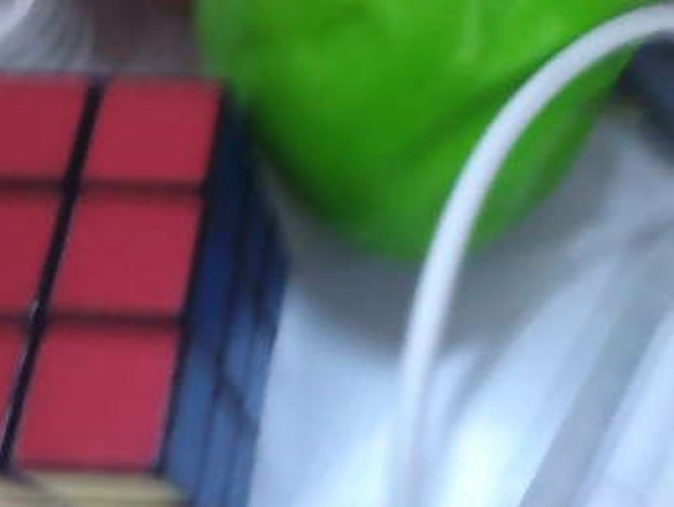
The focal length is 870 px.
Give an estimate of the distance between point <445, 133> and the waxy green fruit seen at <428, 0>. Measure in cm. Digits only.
1.8
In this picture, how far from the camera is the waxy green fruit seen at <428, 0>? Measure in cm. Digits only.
11.7
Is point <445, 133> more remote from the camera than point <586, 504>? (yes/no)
no
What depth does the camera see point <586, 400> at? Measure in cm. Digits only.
15.9
